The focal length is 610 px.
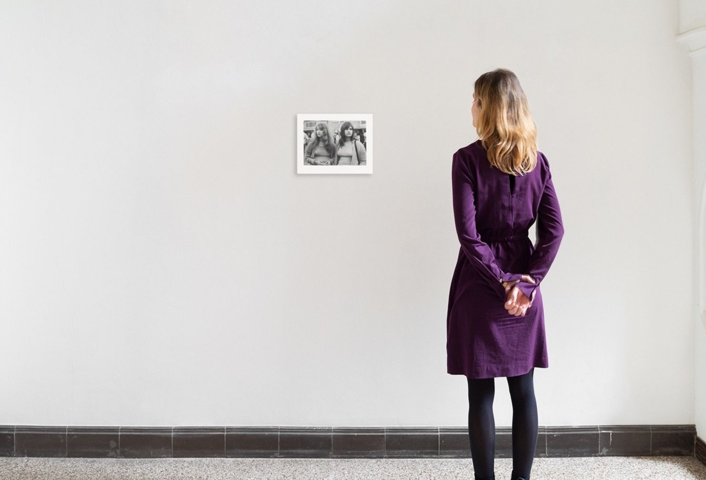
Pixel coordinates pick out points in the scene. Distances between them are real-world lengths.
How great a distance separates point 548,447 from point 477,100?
1.83m

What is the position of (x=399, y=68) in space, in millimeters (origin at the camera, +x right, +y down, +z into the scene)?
(234, -862, 3099)

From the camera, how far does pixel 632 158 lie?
3.04 m

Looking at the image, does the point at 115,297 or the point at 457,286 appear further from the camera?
the point at 115,297

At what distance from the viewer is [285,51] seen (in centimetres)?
313

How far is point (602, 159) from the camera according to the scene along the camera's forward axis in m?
3.05

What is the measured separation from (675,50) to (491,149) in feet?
4.87

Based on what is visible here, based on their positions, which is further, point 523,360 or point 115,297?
point 115,297

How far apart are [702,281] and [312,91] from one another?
2189 mm

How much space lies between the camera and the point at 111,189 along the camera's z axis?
3.20 metres

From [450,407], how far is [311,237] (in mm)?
1122

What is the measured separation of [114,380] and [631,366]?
2658mm

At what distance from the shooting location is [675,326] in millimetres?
3052

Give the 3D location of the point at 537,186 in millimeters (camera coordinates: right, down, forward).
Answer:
(716, -207, 2340)

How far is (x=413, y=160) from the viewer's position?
3.10m

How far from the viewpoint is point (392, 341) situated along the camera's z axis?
10.2 ft

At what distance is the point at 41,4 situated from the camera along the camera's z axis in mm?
3211

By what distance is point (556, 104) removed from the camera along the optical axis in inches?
120

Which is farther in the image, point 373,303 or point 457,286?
point 373,303

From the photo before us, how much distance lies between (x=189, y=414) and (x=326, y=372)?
74 centimetres

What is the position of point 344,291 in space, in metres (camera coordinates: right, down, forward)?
(-0.04, 0.26, 3.14)
